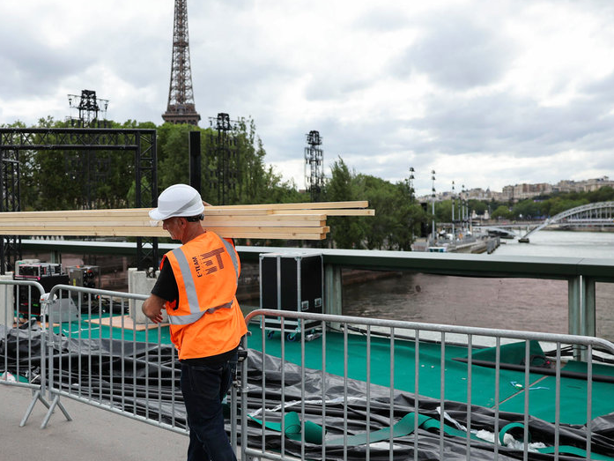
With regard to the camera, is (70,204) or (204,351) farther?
(70,204)

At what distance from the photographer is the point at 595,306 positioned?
10.0m

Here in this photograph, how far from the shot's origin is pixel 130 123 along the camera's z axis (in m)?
55.5

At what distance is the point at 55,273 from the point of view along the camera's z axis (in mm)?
14508

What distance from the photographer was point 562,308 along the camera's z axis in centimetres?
1101

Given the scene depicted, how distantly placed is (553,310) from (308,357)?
4533mm

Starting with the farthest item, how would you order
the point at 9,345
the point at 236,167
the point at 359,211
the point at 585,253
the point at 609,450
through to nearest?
the point at 585,253
the point at 236,167
the point at 9,345
the point at 609,450
the point at 359,211

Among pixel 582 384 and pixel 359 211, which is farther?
pixel 582 384

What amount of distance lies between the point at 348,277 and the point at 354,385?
5648 mm

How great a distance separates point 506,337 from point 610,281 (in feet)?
23.9

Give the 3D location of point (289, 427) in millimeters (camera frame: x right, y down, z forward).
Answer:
(-154, 1666, 5295)

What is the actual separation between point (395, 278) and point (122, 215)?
8.29 metres

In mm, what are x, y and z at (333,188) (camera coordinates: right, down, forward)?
(1871, -3062, 45282)

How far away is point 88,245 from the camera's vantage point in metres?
16.8

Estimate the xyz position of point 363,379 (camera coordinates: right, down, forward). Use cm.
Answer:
(74, 198, 840)

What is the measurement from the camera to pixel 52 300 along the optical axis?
5257 millimetres

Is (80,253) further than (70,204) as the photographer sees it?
No

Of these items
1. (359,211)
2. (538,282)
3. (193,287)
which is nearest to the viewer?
(193,287)

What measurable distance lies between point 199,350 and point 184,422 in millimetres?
2101

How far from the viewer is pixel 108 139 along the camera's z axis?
48.0 m

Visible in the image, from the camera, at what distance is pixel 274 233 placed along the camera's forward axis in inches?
158

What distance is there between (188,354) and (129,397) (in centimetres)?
286

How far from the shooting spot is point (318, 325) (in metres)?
11.9
